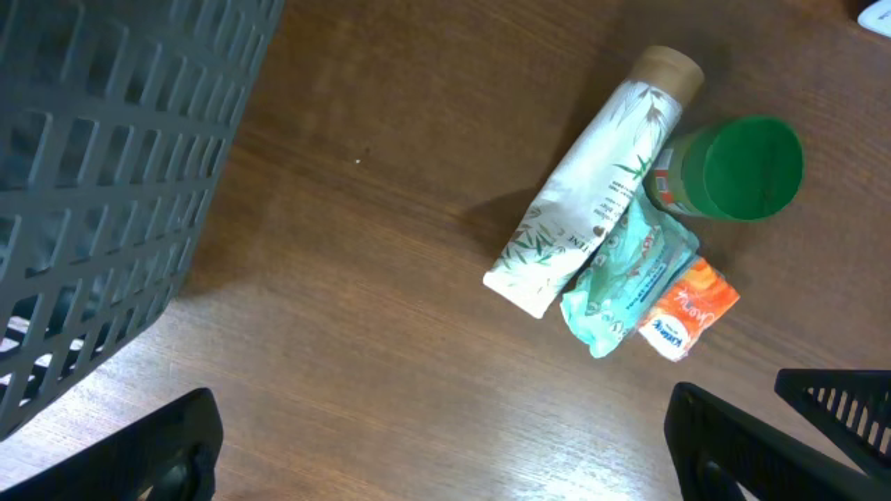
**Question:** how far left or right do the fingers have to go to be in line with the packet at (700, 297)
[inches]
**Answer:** Right: 7.8 inches

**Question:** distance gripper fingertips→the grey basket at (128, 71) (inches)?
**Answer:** 7.1 inches

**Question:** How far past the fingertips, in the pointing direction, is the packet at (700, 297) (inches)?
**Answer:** 9.0 inches

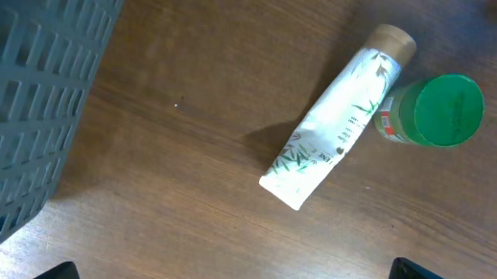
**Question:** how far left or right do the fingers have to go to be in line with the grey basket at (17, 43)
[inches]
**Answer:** Left: 4.9 inches

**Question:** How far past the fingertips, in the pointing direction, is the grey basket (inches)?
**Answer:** 4.7 inches

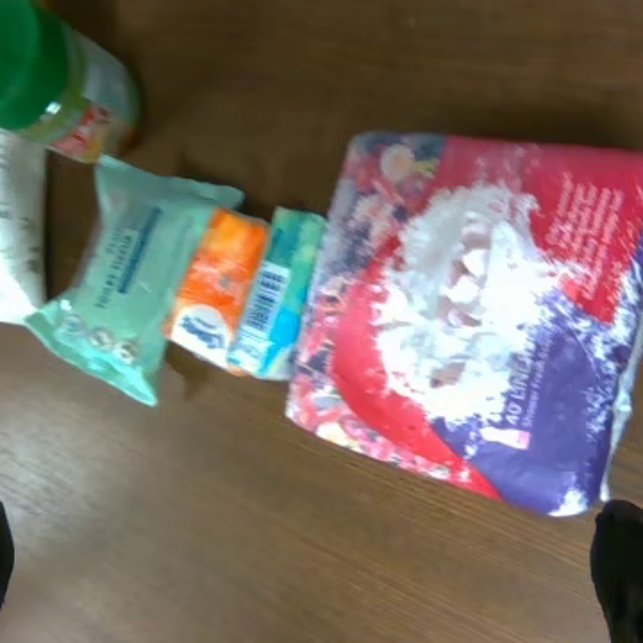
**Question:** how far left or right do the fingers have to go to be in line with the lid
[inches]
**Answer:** Left: 5.7 inches

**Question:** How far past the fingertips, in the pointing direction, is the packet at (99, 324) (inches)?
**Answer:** 7.8 inches

